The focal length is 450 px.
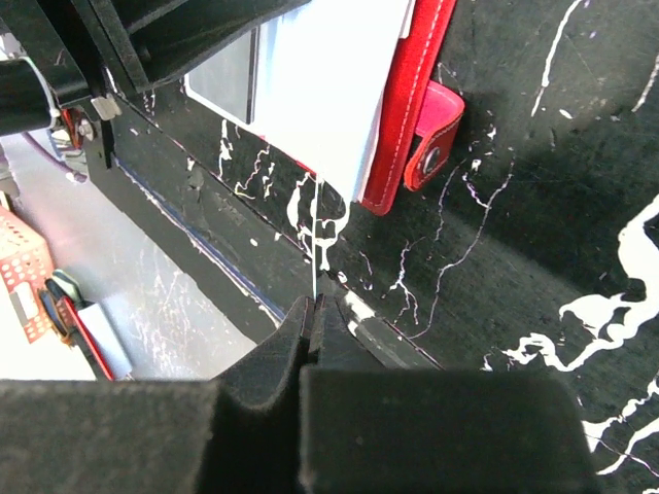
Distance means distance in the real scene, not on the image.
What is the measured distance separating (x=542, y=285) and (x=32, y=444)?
175 mm

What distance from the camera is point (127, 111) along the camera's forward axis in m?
0.356

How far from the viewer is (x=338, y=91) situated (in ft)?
0.616

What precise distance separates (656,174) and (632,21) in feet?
0.147

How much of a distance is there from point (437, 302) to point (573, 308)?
0.199ft

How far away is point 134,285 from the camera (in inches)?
19.96

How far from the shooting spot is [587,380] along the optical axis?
0.173 metres

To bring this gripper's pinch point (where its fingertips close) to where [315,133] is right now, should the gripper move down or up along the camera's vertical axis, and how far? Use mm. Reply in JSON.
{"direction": "up", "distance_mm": 71}

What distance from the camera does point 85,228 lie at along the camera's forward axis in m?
0.550

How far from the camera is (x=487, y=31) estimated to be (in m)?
0.149

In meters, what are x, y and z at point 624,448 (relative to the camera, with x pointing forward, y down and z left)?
(0.174, 0.081, -0.118)

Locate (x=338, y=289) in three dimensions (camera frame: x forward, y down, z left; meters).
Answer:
(0.259, 0.025, -0.005)

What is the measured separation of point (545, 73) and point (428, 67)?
0.131 ft

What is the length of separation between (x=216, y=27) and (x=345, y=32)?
0.049 m

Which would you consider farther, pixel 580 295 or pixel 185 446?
pixel 580 295

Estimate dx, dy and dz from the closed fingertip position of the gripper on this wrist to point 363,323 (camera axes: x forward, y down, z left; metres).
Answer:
(0.105, 0.025, -0.024)

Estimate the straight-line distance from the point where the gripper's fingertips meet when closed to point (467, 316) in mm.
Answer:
87

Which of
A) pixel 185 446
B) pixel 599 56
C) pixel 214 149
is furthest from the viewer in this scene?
pixel 214 149

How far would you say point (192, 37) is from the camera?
0.554ft

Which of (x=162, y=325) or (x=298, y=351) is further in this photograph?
(x=162, y=325)

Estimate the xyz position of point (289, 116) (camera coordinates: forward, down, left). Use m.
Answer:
(0.213, -0.062, 0.019)

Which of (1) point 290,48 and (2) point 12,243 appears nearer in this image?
(1) point 290,48

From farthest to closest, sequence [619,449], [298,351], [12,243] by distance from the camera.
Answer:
[12,243], [619,449], [298,351]

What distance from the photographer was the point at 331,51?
18.2cm

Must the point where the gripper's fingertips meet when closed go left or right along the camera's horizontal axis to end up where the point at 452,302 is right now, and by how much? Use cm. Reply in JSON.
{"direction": "right", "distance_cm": 6.1}

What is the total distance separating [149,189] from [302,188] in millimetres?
196

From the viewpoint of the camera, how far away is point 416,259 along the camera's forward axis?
0.688ft
